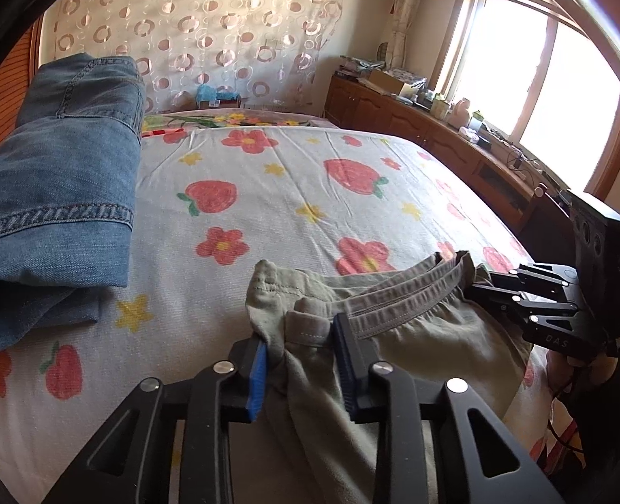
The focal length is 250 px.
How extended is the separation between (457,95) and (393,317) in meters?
2.037

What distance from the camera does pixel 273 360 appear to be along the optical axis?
9.8 centimetres

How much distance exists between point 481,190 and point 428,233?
1171 millimetres

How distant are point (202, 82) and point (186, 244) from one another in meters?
1.846

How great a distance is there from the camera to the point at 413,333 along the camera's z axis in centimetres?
13.3

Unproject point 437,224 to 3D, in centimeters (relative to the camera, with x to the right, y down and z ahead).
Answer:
(14.0, -3.2, 25.0)

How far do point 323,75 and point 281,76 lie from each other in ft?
1.215

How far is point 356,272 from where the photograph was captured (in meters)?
0.172

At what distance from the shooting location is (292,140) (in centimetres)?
29.9

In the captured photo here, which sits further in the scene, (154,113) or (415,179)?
(154,113)

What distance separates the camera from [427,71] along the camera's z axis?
4.556 ft

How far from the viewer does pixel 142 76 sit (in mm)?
1091

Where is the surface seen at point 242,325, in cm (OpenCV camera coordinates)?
(-3.5, 3.8, 12.5)

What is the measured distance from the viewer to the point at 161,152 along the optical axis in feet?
0.731

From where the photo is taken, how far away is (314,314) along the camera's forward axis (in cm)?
11.7

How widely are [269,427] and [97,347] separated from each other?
0.098m

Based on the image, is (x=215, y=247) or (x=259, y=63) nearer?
(x=215, y=247)

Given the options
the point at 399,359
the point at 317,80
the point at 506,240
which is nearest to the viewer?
the point at 399,359

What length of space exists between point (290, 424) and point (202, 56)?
196.9 centimetres

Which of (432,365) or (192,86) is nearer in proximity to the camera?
(432,365)

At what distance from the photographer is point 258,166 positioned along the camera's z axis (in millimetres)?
236

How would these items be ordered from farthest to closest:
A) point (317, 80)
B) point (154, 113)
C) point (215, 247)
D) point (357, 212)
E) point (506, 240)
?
point (317, 80) → point (154, 113) → point (506, 240) → point (357, 212) → point (215, 247)

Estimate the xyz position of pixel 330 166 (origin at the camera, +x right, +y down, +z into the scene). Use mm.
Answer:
(23, -95, 270)
